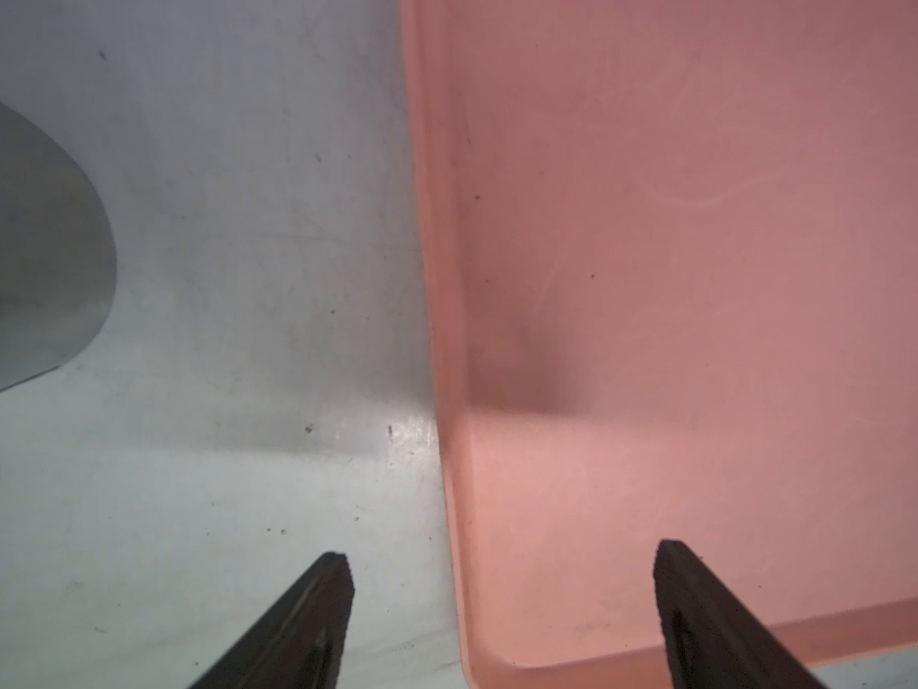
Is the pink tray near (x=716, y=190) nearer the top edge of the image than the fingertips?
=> yes
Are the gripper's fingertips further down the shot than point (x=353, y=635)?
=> no
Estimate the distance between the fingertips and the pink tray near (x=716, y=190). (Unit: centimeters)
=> 11.4 cm
